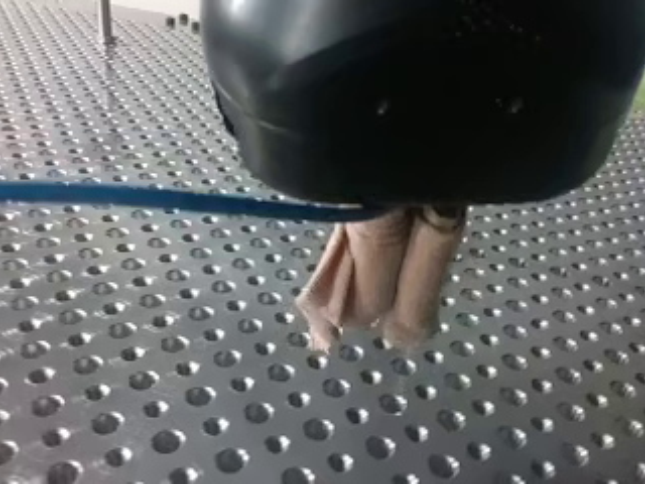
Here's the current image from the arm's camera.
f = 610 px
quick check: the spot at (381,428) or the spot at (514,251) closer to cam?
The spot at (381,428)
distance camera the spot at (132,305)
About 243 mm
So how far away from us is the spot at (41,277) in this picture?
About 252 mm
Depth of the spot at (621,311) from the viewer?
About 272 mm
